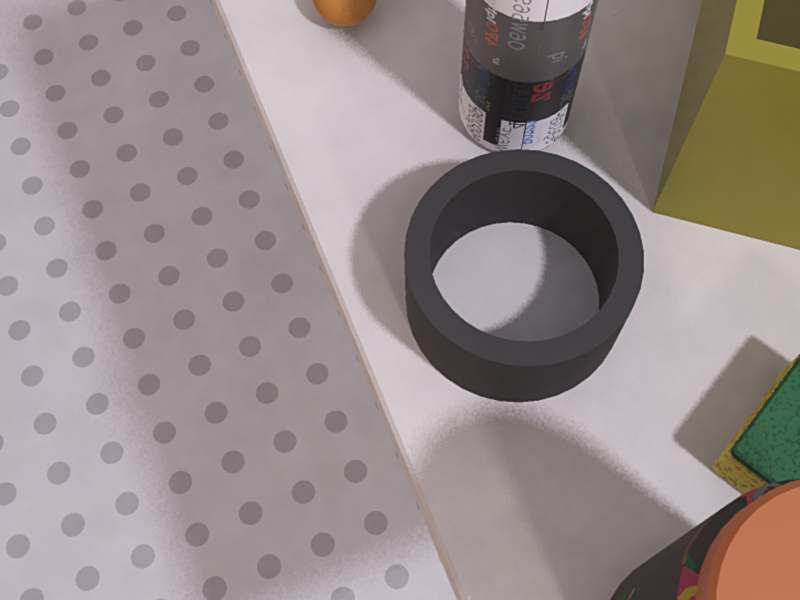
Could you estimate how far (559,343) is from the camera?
1.284 feet

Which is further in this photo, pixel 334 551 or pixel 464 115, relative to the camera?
pixel 334 551

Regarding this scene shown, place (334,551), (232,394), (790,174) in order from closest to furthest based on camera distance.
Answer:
(790,174) < (334,551) < (232,394)

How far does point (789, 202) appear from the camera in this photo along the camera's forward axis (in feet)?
1.40

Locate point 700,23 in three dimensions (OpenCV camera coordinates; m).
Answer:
(0.144, -0.133, 0.486)

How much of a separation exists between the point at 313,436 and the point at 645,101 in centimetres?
67.3

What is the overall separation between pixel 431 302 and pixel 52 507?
787 millimetres

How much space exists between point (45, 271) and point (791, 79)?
972 mm

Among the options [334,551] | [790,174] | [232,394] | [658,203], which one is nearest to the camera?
[790,174]

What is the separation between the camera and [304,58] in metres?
0.50

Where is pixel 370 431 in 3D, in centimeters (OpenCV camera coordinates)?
(-3.2, 14.1, 108.2)

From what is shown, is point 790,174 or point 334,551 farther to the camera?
point 334,551

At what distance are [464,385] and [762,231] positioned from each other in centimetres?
15.2

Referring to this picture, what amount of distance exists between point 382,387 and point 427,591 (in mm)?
636

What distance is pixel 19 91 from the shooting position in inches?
49.44

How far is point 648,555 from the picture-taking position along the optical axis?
407mm

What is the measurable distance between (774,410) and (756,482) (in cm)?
2.9

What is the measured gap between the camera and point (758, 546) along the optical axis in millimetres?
259

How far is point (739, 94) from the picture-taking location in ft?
1.22

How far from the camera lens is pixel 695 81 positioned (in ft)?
1.42

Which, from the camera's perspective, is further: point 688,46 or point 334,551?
point 334,551

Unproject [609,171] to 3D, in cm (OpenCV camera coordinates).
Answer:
(9.8, -6.0, 47.5)

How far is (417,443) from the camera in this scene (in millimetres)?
426
